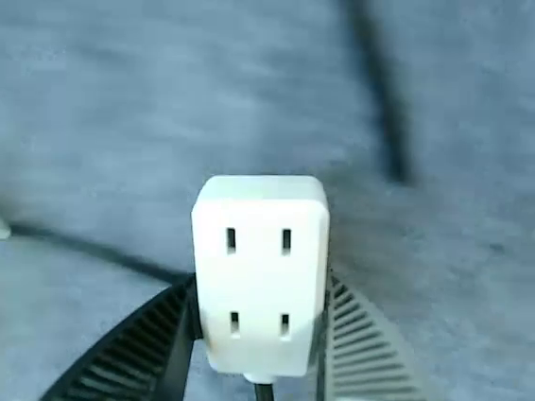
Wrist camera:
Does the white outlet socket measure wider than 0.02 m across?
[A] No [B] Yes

[B] Yes

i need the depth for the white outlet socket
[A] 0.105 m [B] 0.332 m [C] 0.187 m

[A] 0.105 m

